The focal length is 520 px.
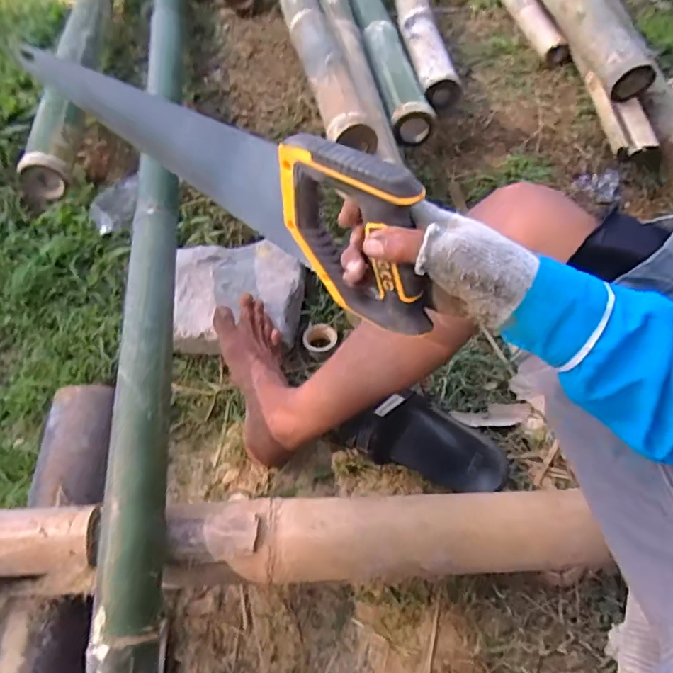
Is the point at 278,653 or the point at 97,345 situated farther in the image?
the point at 97,345

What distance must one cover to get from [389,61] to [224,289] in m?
0.480

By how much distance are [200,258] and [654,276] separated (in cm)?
68.1

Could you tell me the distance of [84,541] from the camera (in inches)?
21.04

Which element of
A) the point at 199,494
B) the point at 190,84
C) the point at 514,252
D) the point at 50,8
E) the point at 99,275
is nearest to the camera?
the point at 514,252

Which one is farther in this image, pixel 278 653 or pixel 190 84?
pixel 190 84

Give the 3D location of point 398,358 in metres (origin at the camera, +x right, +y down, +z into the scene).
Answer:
(0.069, 0.025, 0.581)

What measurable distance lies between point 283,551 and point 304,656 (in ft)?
0.559

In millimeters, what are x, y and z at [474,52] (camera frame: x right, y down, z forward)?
(294, -602, 1093)

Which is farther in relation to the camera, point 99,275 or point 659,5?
point 659,5

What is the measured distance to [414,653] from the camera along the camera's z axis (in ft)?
2.038

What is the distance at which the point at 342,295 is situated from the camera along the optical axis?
0.454m

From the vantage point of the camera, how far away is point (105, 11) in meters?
1.140

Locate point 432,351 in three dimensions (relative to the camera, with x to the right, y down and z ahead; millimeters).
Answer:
(104, 16, 565)

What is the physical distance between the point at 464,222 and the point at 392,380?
0.267m

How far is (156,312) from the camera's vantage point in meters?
0.650

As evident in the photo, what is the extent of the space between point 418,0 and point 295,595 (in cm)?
112.8

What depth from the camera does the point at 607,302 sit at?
377 mm

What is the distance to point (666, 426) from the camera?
0.377m

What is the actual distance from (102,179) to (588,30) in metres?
0.946

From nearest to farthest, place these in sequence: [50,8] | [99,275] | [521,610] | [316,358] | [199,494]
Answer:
[521,610] < [199,494] < [316,358] < [99,275] < [50,8]

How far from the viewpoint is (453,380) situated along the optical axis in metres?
0.780

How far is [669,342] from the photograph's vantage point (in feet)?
1.209
